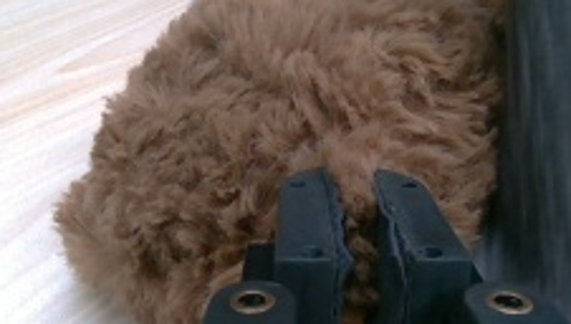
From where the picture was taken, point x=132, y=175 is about 133 mm away.
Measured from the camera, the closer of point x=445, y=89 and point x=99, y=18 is point x=445, y=89.
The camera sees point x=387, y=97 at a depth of 119 mm.
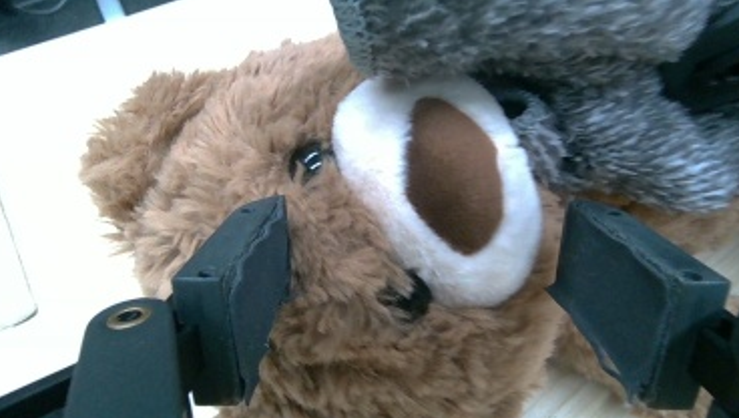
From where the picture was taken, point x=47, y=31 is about 1486 mm away.
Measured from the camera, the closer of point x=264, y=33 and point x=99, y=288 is point x=99, y=288.
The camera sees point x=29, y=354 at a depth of 183 mm.
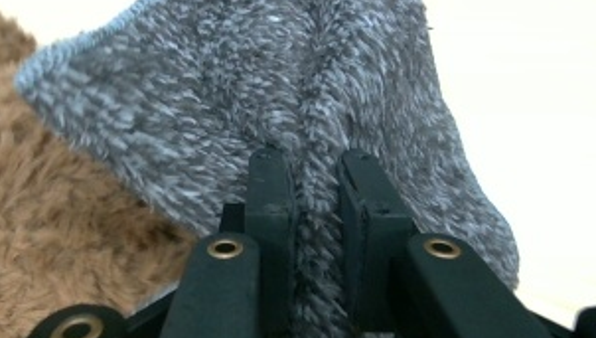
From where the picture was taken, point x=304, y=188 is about 101 mm away.
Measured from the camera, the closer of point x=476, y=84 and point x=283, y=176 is point x=283, y=176.
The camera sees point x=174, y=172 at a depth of 97 mm.
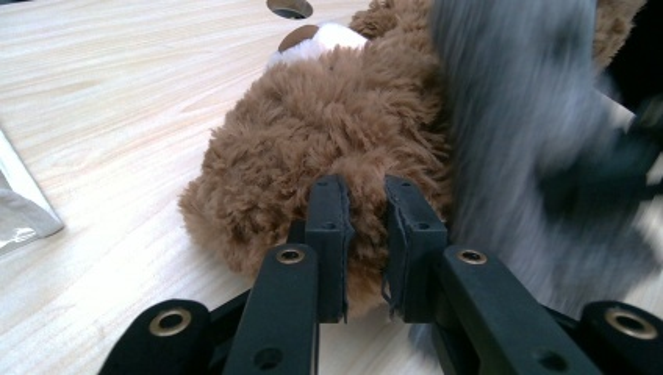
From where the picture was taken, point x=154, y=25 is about 297 mm away.
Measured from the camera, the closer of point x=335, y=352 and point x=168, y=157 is point x=335, y=352.
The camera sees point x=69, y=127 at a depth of 221 mm.
